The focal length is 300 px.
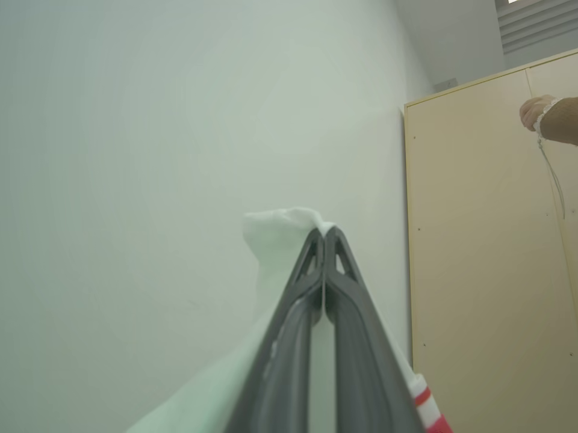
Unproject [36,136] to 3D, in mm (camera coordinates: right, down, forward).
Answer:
(-298, -95, 363)

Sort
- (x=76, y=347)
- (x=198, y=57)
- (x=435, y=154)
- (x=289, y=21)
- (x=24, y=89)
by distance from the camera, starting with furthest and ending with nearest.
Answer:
(x=435, y=154)
(x=289, y=21)
(x=198, y=57)
(x=76, y=347)
(x=24, y=89)

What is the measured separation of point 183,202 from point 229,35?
1.316 feet

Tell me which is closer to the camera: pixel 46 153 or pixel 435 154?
pixel 46 153

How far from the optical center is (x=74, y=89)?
432 mm

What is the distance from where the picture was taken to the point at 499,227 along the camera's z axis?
2.947 ft

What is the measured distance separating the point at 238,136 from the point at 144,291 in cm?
36.3

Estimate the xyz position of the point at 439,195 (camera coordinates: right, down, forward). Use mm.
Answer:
(576, -84, 1063)

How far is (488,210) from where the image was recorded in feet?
3.075

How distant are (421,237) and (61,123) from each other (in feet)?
3.372

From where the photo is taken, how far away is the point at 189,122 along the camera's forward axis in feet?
1.913

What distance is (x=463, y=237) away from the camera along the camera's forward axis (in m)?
0.950

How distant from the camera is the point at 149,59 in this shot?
0.541 metres

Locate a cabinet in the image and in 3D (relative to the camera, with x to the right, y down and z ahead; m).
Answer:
(476, 240), at (0.639, 0.082, 0.922)

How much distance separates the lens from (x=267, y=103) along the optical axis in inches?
28.82

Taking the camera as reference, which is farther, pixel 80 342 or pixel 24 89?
pixel 80 342

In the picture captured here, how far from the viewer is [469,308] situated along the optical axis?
2.726ft

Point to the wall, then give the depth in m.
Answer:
(114, 151), 0.470 m

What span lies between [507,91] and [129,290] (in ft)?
4.614
